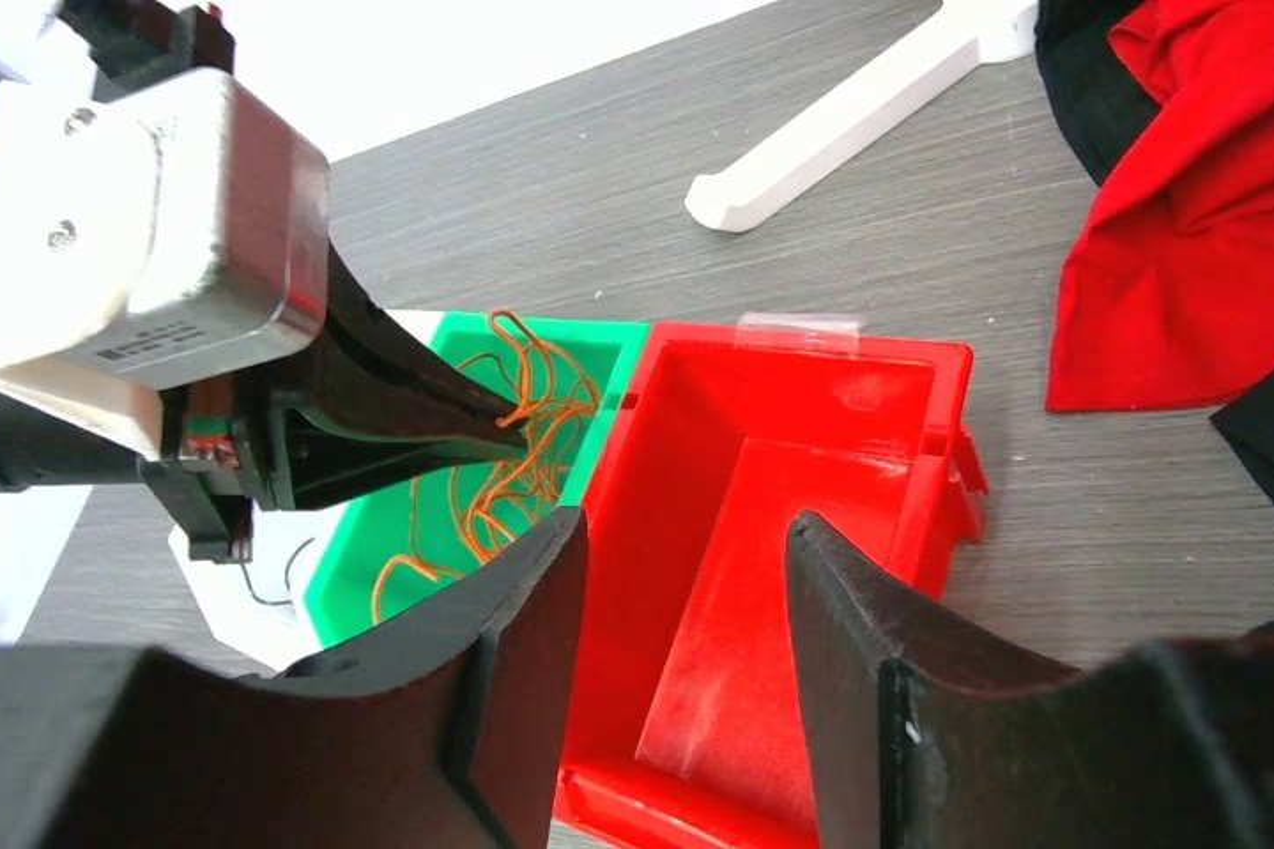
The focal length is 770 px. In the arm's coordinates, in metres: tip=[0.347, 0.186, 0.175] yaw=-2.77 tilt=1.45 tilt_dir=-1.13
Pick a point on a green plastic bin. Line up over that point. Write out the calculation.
Green plastic bin: pixel (604, 344)
Where the gripper would land: (891, 699)
Error right in the picture ≈ -0.076 m
Error up in the picture ≈ 0.126 m
Picture right, in the arm's axes = (cos(yaw), sin(yaw)) = (cos(-2.77), sin(-2.77)) = (-0.932, -0.363)
Picture up, in the arm's axes = (-sin(yaw), cos(yaw)) = (0.363, -0.932)
Move = error right × picture right + error up × picture up = -0.076 × (-0.932, -0.363) + 0.126 × (0.363, -0.932) = (0.117, -0.090) m
New position = tip + move = (0.347, 0.186) + (0.117, -0.090) = (0.464, 0.096) m
Length of the move = √(0.117² + (-0.090)²) = 0.148 m
Lined up already (within 0.02 m)? 0.148 ≥ 0.02, so no
